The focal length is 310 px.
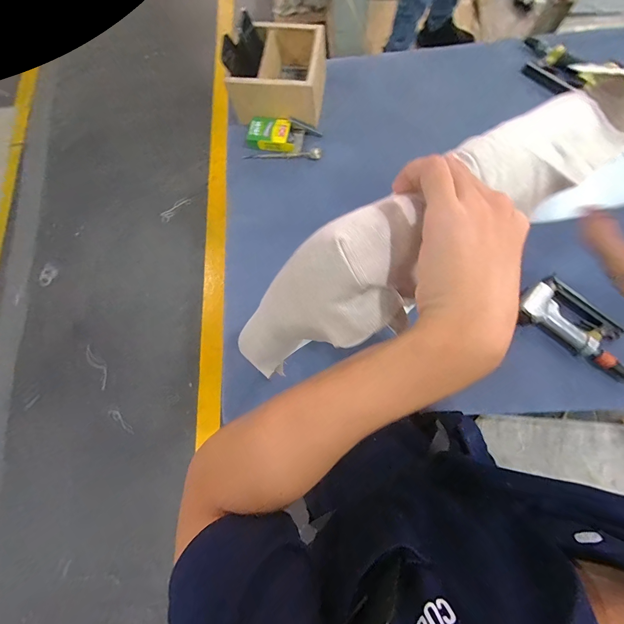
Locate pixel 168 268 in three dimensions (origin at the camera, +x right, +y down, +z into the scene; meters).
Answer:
(-0.798, -0.241, 1.715)

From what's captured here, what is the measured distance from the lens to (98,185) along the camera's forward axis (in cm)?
175.4

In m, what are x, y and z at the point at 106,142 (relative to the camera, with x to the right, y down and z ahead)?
(-1.169, -0.964, 1.749)

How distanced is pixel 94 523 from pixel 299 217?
1596mm

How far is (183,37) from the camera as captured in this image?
2103mm

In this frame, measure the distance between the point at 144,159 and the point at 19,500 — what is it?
1.79 m

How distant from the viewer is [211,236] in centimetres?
162.9

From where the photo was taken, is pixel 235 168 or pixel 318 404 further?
pixel 235 168

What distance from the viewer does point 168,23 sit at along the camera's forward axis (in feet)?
6.67

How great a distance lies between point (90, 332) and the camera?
1.64 m

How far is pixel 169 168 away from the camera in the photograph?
180.9 centimetres

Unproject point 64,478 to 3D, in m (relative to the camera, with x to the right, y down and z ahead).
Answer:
(-1.119, 0.753, 1.394)

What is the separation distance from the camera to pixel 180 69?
2.17 metres

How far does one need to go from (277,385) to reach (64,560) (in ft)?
4.76

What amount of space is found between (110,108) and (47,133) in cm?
41.3

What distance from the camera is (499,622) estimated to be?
145mm

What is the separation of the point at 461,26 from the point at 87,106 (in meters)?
2.00

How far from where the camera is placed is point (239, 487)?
0.765 ft

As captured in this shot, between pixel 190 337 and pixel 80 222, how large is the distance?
95.3 centimetres

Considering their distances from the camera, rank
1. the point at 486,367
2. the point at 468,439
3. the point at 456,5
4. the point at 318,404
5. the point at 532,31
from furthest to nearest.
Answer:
the point at 532,31
the point at 456,5
the point at 468,439
the point at 318,404
the point at 486,367

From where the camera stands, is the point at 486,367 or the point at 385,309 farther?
the point at 385,309

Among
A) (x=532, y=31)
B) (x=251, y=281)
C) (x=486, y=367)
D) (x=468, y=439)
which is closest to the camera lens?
(x=486, y=367)

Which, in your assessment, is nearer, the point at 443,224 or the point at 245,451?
the point at 443,224
